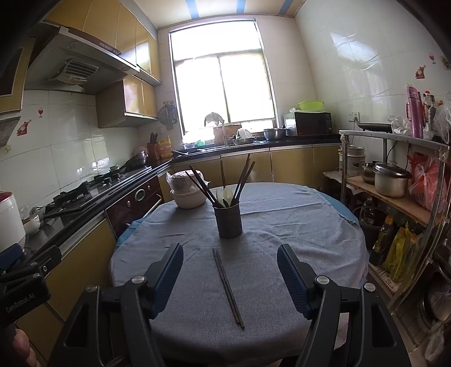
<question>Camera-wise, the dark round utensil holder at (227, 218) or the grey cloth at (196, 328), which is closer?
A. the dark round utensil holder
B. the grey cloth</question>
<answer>B. the grey cloth</answer>
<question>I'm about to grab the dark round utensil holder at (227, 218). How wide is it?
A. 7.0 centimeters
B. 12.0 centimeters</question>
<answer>A. 7.0 centimeters</answer>
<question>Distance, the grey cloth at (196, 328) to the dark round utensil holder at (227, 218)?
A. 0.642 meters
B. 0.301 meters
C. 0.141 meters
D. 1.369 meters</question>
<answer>B. 0.301 meters</answer>
